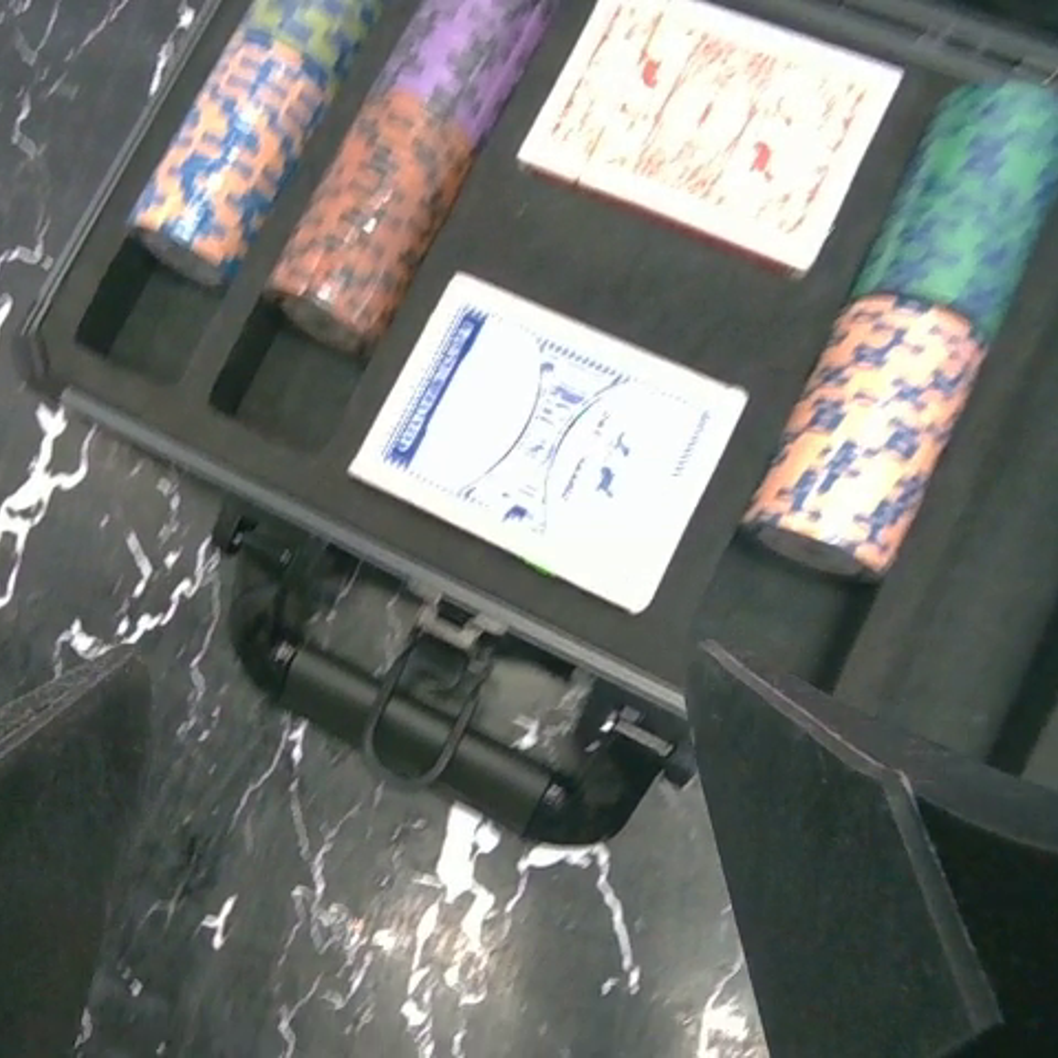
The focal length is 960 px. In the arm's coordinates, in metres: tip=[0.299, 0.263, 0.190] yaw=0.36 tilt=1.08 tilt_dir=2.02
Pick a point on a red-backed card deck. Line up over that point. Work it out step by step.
Red-backed card deck: pixel (708, 120)
Spot straight below the gripper: (473, 693)
Error right in the image: about 0.075 m
Error up in the image: about 0.161 m
Image right, in the arm's axes = (cos(yaw), sin(yaw)) = (cos(0.36), sin(0.36)) = (0.936, 0.352)
Image up, in the arm's axes = (-sin(yaw), cos(yaw)) = (-0.352, 0.936)
Move = error right * image right + error up * image up = 0.075 * (0.936, 0.352) + 0.161 * (-0.352, 0.936) = (0.014, 0.177) m
New position = tip + move = (0.299, 0.263) + (0.014, 0.177) = (0.313, 0.440) m
Length of the move = sqrt(0.014^2 + 0.177^2) = 0.178 m
Already lined up (within 0.02 m)? 0.178 >= 0.02, so no
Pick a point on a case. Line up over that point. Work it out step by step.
Case: pixel (966, 649)
Spot straight below the gripper: (473, 693)
Error right in the image: about 0.142 m
Error up in the image: about 0.010 m
Image right, in the arm's axes = (cos(yaw), sin(yaw)) = (cos(0.36), sin(0.36)) = (0.936, 0.352)
Image up, in the arm's axes = (-sin(yaw), cos(yaw)) = (-0.352, 0.936)
Move = error right * image right + error up * image up = 0.142 * (0.936, 0.352) + 0.010 * (-0.352, 0.936) = (0.129, 0.059) m
New position = tip + move = (0.299, 0.263) + (0.129, 0.059) = (0.428, 0.322) m
Length of the move = sqrt(0.129^2 + 0.059^2) = 0.142 m
Already lined up (within 0.02 m)? 0.142 >= 0.02, so no
